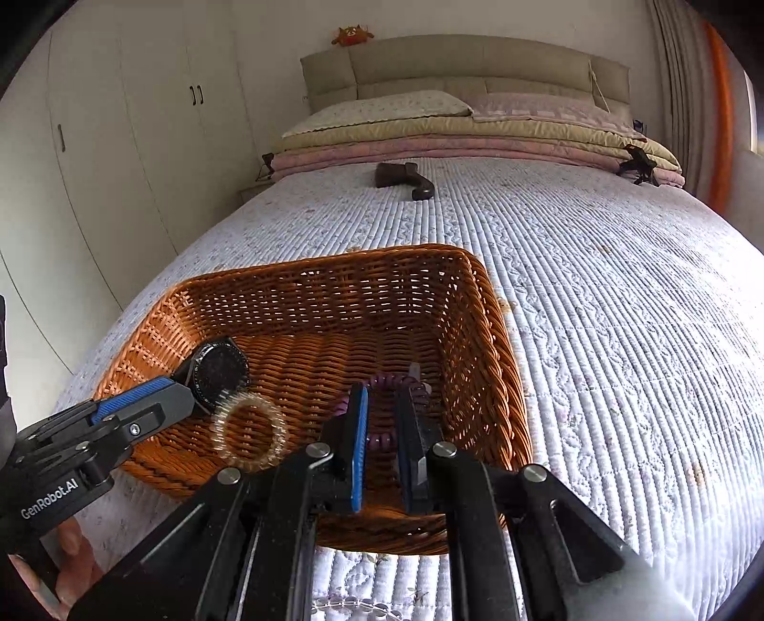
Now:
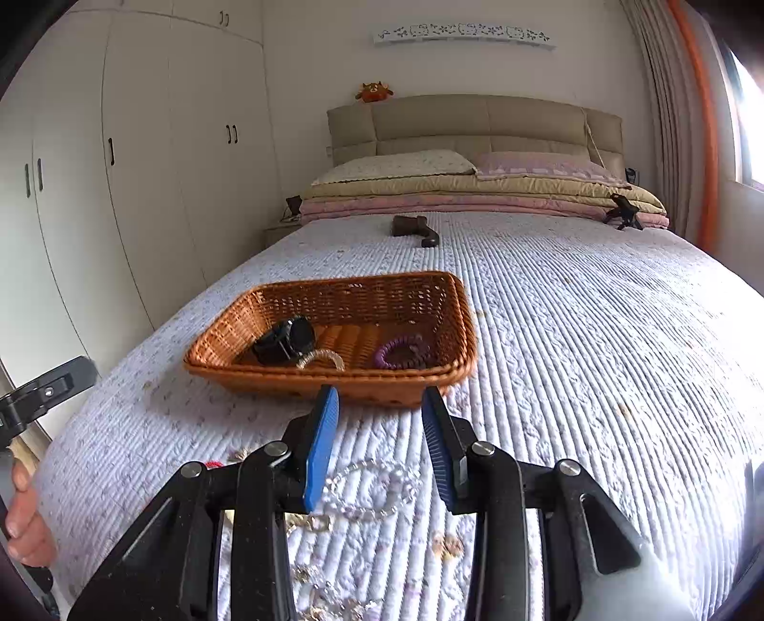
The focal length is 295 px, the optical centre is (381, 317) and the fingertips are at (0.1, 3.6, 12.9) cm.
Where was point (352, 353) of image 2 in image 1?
[305, 391]
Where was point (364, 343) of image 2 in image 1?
[323, 374]
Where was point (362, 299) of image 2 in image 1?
[322, 294]
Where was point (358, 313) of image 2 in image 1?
[317, 315]
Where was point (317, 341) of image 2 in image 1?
[257, 368]
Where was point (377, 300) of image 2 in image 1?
[346, 294]
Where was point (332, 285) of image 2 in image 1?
[275, 275]
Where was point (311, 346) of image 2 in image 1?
[240, 387]
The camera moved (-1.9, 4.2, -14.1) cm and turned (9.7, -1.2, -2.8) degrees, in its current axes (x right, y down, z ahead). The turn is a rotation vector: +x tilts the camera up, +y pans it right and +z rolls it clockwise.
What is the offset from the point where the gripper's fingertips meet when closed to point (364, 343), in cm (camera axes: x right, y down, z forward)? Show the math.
In image 1: (323, 374)
Lens distortion: small
Corrected for the turn = (323, 374) rotated by (-9.7, 1.2, 2.8) degrees = (323, 425)
Shift in y = 425 - 343 = 82 px
Pixels from centre = 425 - 317 = 108 px
Depth = (focal length * move down - pixels from centre * move ahead) / shift = (295 * 4.2 - 108 * (-14.1)) / 82 = (1239 - (-1522.8)) / 82 = 2761.8 / 82 = 33.7 cm
Right of the camera = (x - centre x) * depth / focal length = (364 - 381) * 33.7 / 295 = -1.9 cm
Down from the camera = (y - centre y) * depth / focal length = (343 - 317) * 33.7 / 295 = 3.0 cm
Offset = (right, down, depth) - fingertips = (-1.9, 3.0, 33.7) - (0.1, 3.6, 12.9) = (-2.0, -0.6, 20.8) cm
Between the fingers? no
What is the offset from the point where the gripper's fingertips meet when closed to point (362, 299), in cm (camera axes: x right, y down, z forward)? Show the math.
In image 1: (322, 294)
Lens distortion: small
Corrected for the turn = (322, 294) rotated by (-9.7, 1.2, 2.8) degrees = (328, 341)
Shift in y = 341 - 299 = 42 px
Pixels from centre = 341 - 317 = 24 px
Depth = (focal length * move down - pixels from centre * move ahead) / shift = (295 * 4.2 - 24 * (-14.1)) / 42 = (1239 - (-338.4)) / 42 = 1577.4 / 42 = 37.6 cm
Right of the camera = (x - centre x) * depth / focal length = (362 - 381) * 37.6 / 295 = -2.4 cm
Down from the camera = (y - centre y) * depth / focal length = (299 - 317) * 37.6 / 295 = -2.3 cm
Offset = (right, down, depth) - fingertips = (-2.4, -2.3, 37.6) - (0.1, 3.6, 12.9) = (-2.5, -5.9, 24.7) cm
Between the fingers? no
